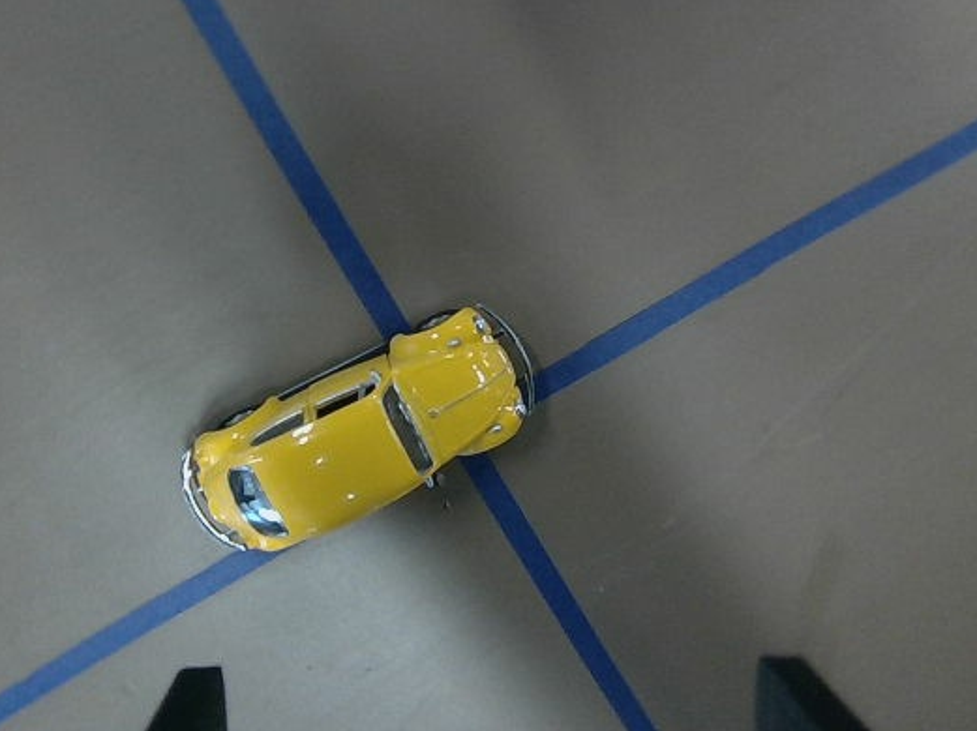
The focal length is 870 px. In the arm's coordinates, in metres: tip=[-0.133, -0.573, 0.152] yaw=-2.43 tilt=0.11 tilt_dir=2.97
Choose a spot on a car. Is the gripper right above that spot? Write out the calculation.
Car: pixel (295, 465)
Spot straight below the gripper: (428, 474)
Offset right in the picture ≈ -0.043 m
Offset up in the picture ≈ 0.005 m
Picture right, in the arm's axes = (cos(yaw), sin(yaw)) = (cos(-2.43), sin(-2.43)) = (-0.757, -0.653)
Picture up, in the arm's axes = (-sin(yaw), cos(yaw)) = (0.653, -0.757)
Move = offset right × picture right + offset up × picture up = -0.043 × (-0.757, -0.653) + 0.005 × (0.653, -0.757) = (0.036, 0.024) m
New position = tip + move = (-0.133, -0.573) + (0.036, 0.024) = (-0.097, -0.549) m
Length of the move = √(0.036² + 0.024²) = 0.043 m
Lined up (within 0.02 m)? 0.043 ≥ 0.02, so no
